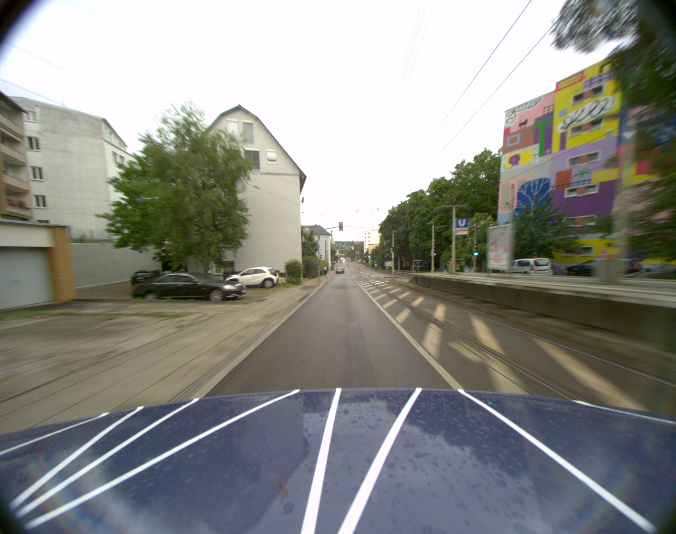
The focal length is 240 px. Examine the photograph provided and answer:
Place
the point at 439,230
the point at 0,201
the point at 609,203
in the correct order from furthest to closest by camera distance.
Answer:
the point at 439,230
the point at 0,201
the point at 609,203

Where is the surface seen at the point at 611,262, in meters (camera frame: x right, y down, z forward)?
(6.74, -0.18, 5.89)

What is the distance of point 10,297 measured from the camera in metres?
8.74

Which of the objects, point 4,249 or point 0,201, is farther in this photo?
point 0,201

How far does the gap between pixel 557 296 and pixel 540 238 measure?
20.9m

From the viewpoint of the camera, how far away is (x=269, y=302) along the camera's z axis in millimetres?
11198

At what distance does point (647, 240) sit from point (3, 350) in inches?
920

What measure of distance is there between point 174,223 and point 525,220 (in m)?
32.2

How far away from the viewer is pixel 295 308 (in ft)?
31.7

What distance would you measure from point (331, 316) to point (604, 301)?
649 centimetres

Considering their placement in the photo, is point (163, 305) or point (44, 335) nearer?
point (44, 335)

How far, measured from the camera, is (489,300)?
779cm

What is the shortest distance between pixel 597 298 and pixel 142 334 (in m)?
10.1

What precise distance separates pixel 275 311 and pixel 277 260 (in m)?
16.5

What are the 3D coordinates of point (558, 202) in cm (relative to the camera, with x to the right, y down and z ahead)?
(2112, -644, 2289)

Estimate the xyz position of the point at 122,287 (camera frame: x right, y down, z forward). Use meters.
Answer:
(-19.82, 1.67, 21.75)

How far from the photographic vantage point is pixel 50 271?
9.86m

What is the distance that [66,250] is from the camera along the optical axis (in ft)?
33.5

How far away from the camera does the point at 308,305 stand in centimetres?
1045

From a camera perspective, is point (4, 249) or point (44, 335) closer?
point (44, 335)

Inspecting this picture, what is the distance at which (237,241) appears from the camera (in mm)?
19912

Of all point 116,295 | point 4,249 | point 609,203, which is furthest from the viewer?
point 609,203

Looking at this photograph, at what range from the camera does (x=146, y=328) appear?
6.38m
